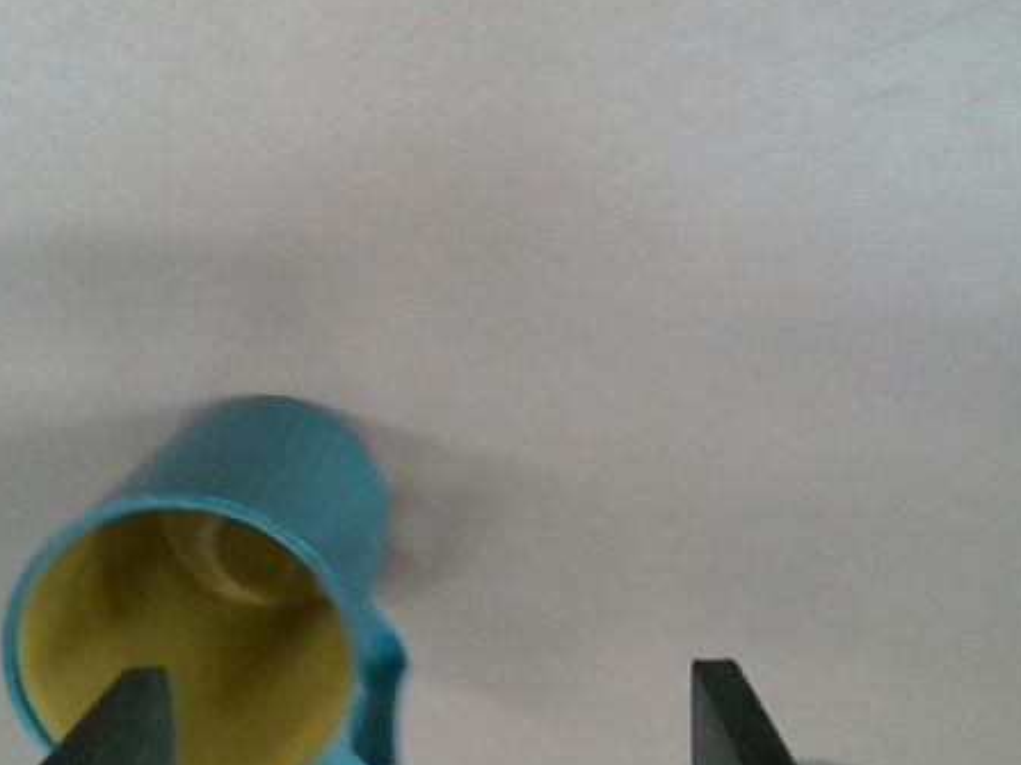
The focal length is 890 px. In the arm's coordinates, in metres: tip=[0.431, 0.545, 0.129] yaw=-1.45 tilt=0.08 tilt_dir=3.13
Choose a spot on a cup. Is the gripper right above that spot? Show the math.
Cup: at (224, 569)
Where the gripper would land: (459, 462)
Gap right in the picture ~ -0.076 m
Gap up in the picture ~ -0.032 m
Picture right, in the arm's axes = (cos(yaw), sin(yaw)) = (cos(-1.45), sin(-1.45)) = (0.121, -0.993)
Picture up, in the arm's axes = (-sin(yaw), cos(yaw)) = (0.993, 0.121)
Move = gap right * picture right + gap up * picture up = -0.076 * (0.121, -0.993) + (-0.032) * (0.993, 0.121) = (-0.041, 0.072) m
Target = tip + move = (0.431, 0.545) + (-0.041, 0.072) = (0.390, 0.617) m
Distance to move = sqrt((-0.041)**2 + 0.072**2) = 0.083 m
Lined up (within 0.02 m)? 0.083 >= 0.02, so no
